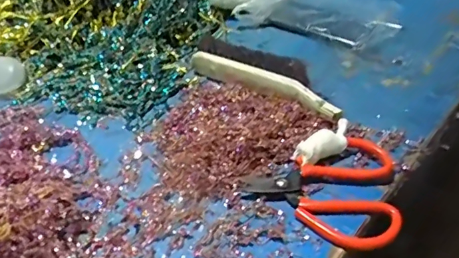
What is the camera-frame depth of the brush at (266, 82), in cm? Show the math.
Edges: (190, 60), (342, 111)
True size parallel to the image plane ≈ 21.8 cm
Size in pixels = sqrt((342 - 190)^2 + (111 - 60)^2) = 160 px
Focal length ≈ 460 px
Depth = focal length * true size / size in pixels = 460 * 21.8 / 160 = 62.7 cm
